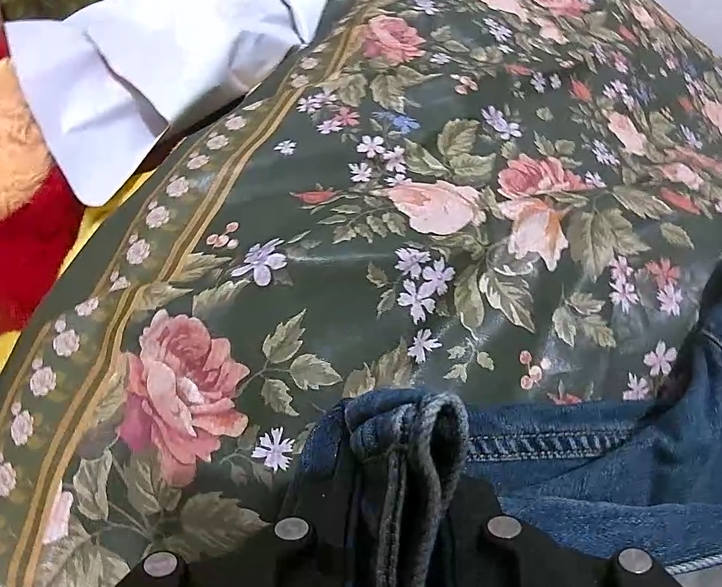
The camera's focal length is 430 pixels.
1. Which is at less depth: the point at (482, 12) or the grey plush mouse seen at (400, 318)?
Not in the image.
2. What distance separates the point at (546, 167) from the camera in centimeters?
23.4 centimetres.
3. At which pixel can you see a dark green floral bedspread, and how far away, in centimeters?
(459, 167), 22.7 centimetres
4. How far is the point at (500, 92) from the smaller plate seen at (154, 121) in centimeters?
Not visible.
